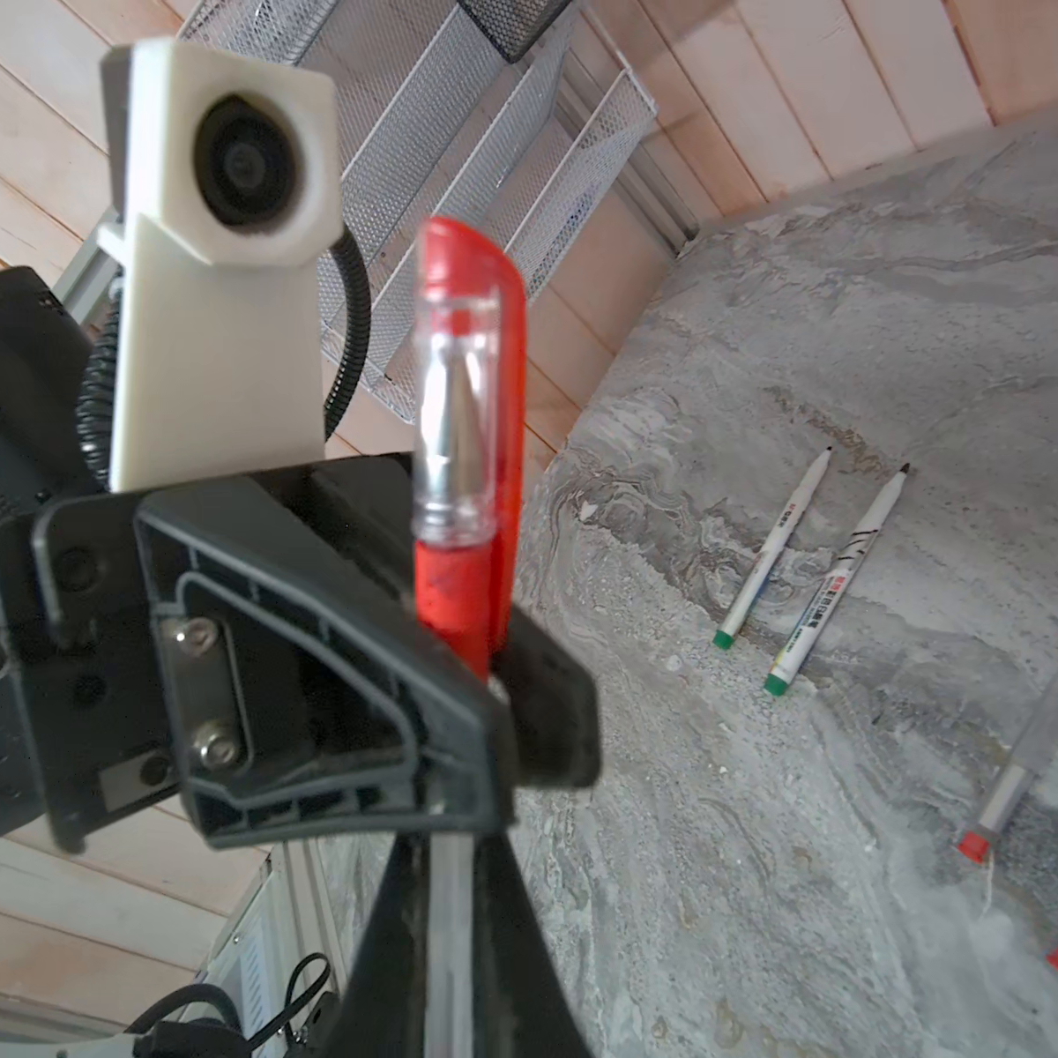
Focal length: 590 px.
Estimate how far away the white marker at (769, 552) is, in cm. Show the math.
Real size ≈ 13.3 cm
Endpoints: (718, 645), (829, 446)
Size in pixels = √((829 − 718)² + (645 − 446)²) = 228 px
Distance = focal length × real size ÷ size in pixels = 590 × 13.3 ÷ 228 = 34.4 cm
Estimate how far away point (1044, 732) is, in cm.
22.1
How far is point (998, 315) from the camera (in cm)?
32.0
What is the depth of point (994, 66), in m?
0.389
